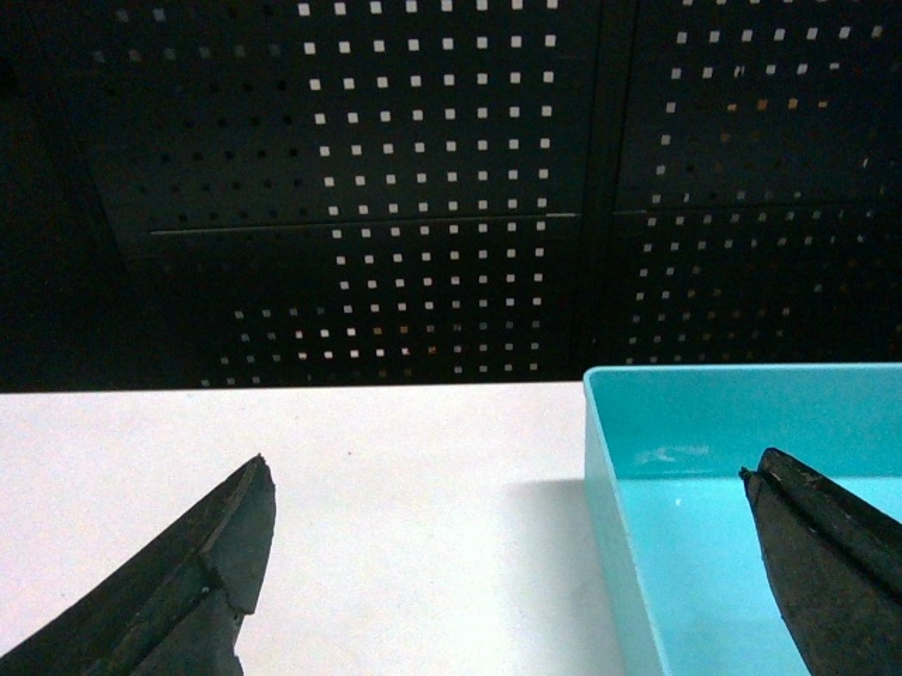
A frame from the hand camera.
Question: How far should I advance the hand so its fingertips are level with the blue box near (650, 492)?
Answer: 0.227m

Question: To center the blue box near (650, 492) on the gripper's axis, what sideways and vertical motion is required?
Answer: Right by 0.127m, down by 0.228m

